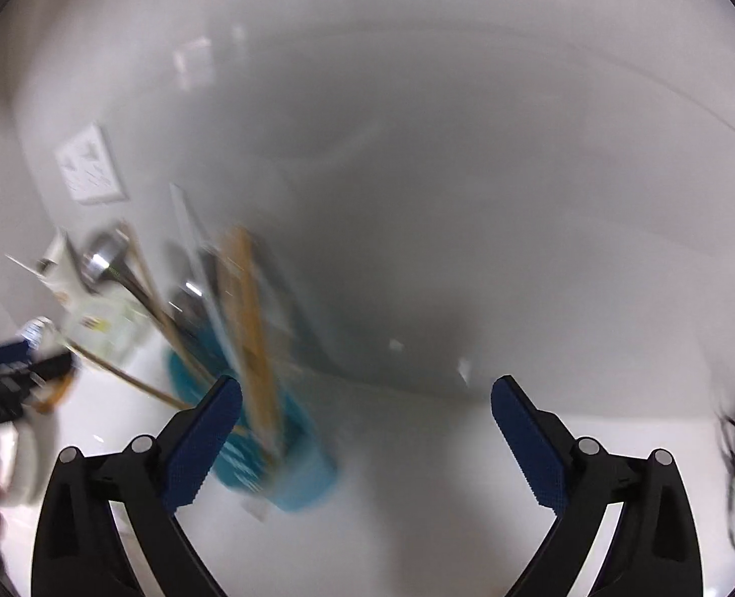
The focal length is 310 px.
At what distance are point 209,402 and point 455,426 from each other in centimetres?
27.9

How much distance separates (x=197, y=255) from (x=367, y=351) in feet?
0.589

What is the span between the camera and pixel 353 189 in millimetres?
178

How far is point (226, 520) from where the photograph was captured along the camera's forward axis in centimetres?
23.4

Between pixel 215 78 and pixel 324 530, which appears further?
pixel 324 530

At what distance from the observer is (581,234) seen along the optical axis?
149mm

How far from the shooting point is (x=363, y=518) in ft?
0.790

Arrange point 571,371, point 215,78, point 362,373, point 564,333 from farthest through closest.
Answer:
point 362,373
point 571,371
point 564,333
point 215,78

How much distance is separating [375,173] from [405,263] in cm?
6.6

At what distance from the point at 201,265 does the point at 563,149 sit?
272 mm

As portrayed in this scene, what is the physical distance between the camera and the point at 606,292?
0.548ft

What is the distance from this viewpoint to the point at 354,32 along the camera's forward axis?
0.362 ft

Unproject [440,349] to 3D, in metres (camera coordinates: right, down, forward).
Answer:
(0.063, 0.044, 0.260)

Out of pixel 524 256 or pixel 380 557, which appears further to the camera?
pixel 380 557

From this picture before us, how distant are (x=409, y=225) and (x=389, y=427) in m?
0.220

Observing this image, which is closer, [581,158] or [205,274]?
[581,158]

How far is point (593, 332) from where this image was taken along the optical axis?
194mm

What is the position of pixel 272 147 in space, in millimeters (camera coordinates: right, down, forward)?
(-60, -94, 171)

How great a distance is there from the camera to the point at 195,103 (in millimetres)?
157

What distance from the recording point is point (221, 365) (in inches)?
10.30

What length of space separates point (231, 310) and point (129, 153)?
0.613ft

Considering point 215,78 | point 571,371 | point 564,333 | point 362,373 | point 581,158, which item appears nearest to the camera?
point 581,158

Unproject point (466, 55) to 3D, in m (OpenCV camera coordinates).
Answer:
(0.046, -0.112, 0.106)
